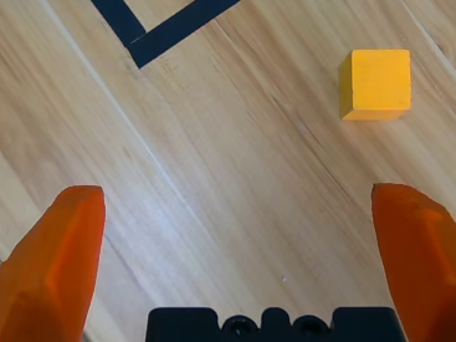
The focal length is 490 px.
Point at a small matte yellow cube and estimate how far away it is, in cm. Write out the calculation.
Location: (373, 76)
Edge pixels: (339, 85), (410, 85)
Size in the image = 410 − 339 = 71 px
Physical size ≈ 4.6 cm
Distance = focal length × physical size ÷ size in the image = 490 × 4.6 ÷ 71 = 31.7 cm
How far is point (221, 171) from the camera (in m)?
0.354
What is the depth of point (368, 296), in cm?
34.5
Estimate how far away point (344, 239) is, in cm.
34.9
